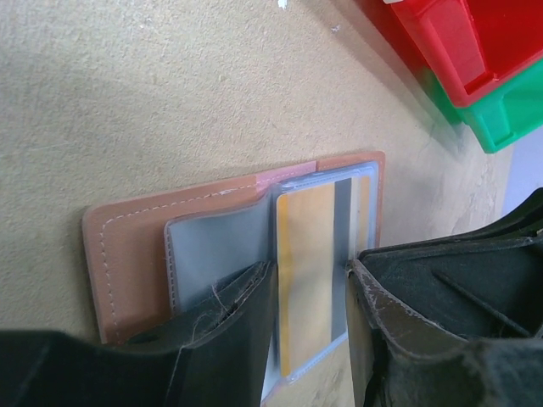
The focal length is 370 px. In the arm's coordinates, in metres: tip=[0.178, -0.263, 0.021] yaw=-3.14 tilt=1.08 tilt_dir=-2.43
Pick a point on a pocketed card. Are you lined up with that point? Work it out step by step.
Pocketed card: at (325, 199)
Where the gripper would land if lowered straight down: (284, 261)
Gap right in the picture ≈ 0.026 m
Gap up in the picture ≈ 0.023 m
Picture right, in the arm's axes = (cos(yaw), sin(yaw)) = (cos(-3.14), sin(-3.14)) = (-1.000, -0.002)
Picture up, in the arm's axes = (-sin(yaw), cos(yaw)) = (0.002, -1.000)
Move = gap right × picture right + gap up × picture up = 0.026 × (-1.000, -0.002) + 0.023 × (0.002, -1.000) = (-0.026, -0.023) m
New position = tip + move = (0.178, -0.263) + (-0.026, -0.023) = (0.152, -0.286) m
Length of the move = √((-0.026)² + (-0.023)²) = 0.035 m
Lined up (within 0.02 m)? 0.035 ≥ 0.02, so no
